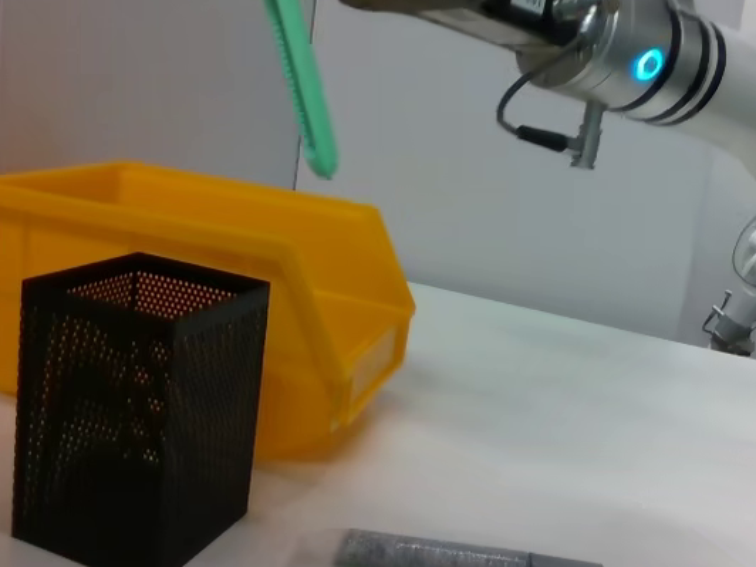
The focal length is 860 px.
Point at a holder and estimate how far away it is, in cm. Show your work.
Pixel: (132, 411)
Opposite edges: (16, 405), (255, 416)
Size in pixels = √((255 − 16)² + (416 − 405)²) = 239 px
Actual size ≈ 9.7 cm
Depth = focal length × actual size / size in pixels = 860 × 9.7 / 239 = 34.9 cm
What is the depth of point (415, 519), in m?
0.415
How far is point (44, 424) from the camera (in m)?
0.342
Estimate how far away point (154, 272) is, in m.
0.400
